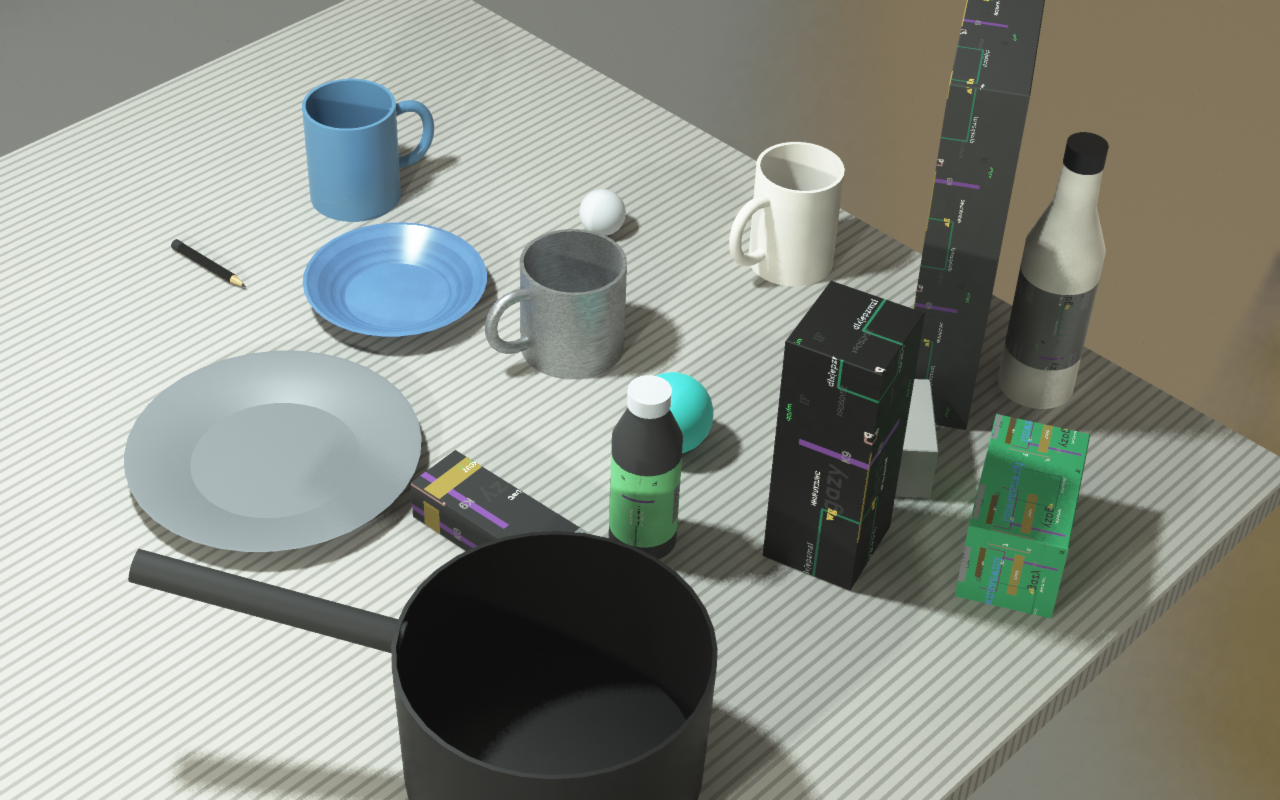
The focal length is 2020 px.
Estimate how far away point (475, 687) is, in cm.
135.8
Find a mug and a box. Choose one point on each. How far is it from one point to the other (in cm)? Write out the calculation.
Mug: pixel (567, 318), depth ≈ 155.9 cm
Box: pixel (973, 195), depth ≈ 142.8 cm
Offset across the image ≈ 30.2 cm
Depth offset = 155.9 − 142.8 = 13.1 cm
Total distance = √(offset across the image² + depth offset²) = √(30.2² + 13.1²) = 32.9 cm
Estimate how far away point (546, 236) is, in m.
1.598
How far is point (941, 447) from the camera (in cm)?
155.6
